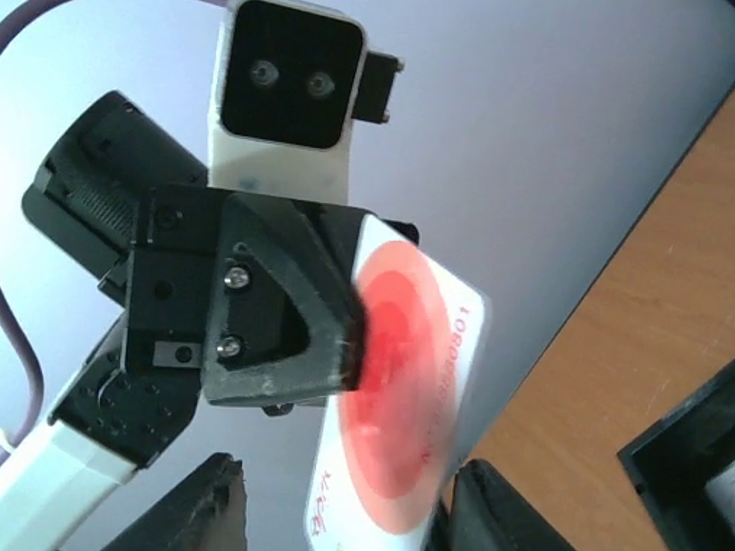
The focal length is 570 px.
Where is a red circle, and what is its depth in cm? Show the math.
Location: (399, 416)
Opposite edges: (396, 241), (396, 532)
Size in the image = 532 - 241 = 291 px
True size ≈ 5.2 cm
Depth = focal length × true size / size in the image = 570 × 5.2 / 291 = 10.2 cm
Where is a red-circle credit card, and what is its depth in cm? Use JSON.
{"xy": [383, 461], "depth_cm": 10.3}
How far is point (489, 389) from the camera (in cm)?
74.0
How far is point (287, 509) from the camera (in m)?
0.747
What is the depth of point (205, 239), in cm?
17.9
